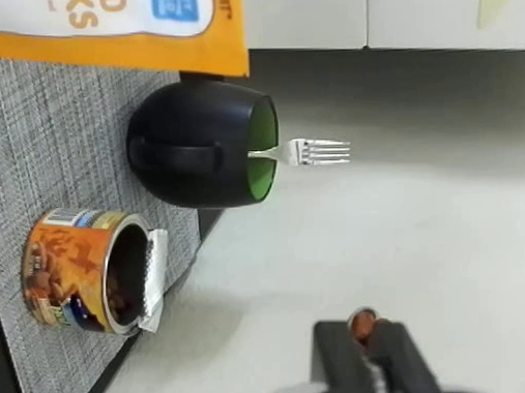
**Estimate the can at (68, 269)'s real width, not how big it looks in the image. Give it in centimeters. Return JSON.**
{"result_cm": 10}

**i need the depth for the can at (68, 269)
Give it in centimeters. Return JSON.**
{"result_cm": 49}

